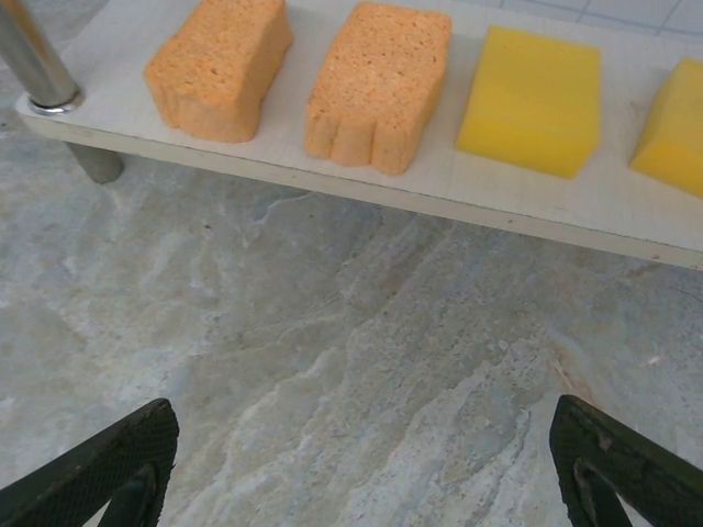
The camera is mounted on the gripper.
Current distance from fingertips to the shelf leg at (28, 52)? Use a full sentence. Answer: The straight-line distance between the gripper tips and the shelf leg at (28, 52) is 259mm.
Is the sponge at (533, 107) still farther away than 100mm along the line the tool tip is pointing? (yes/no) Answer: Yes.
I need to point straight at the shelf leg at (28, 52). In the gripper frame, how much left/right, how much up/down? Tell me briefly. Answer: Shift 175mm left and 75mm up.
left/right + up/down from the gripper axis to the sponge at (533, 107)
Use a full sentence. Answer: To aim the arm at the sponge at (533, 107), jog it 91mm right and 48mm up.
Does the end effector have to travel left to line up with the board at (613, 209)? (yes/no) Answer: No.
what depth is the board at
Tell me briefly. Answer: The board has a depth from the camera of 236mm.
